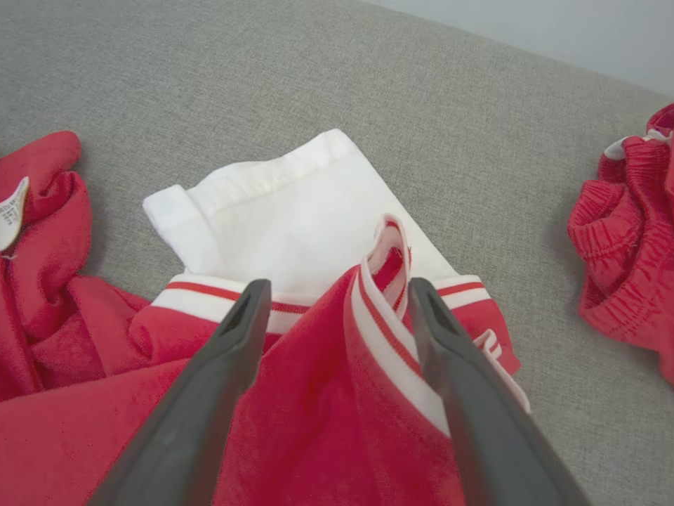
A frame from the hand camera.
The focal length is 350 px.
From the camera, how far is the spot at pixel <283, 112>?
1. 21.3 cm
2. 13.4 cm
1
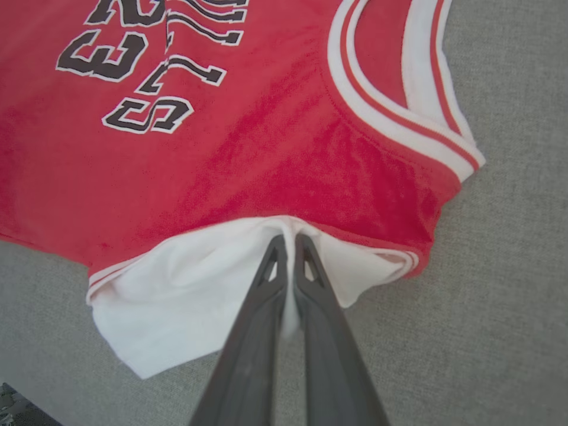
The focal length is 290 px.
From the camera, how far is the spot at pixel <464, 165>?
1. 22.4 cm
2. 12.2 cm
2
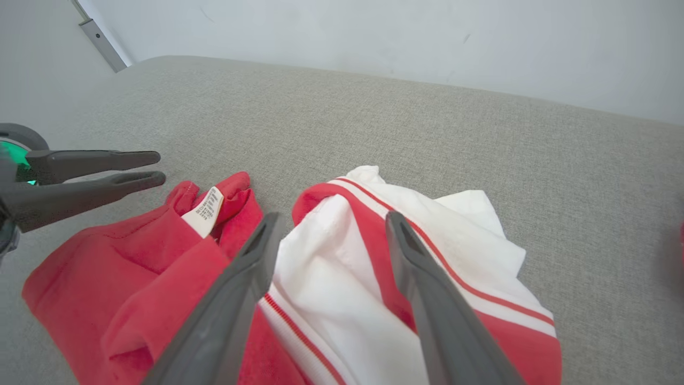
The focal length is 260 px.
From the camera, how far is the spot at pixel <587, 112>?
1. 24.6 cm
2. 37.3 cm
3. 16.2 cm
4. 10.6 cm
1
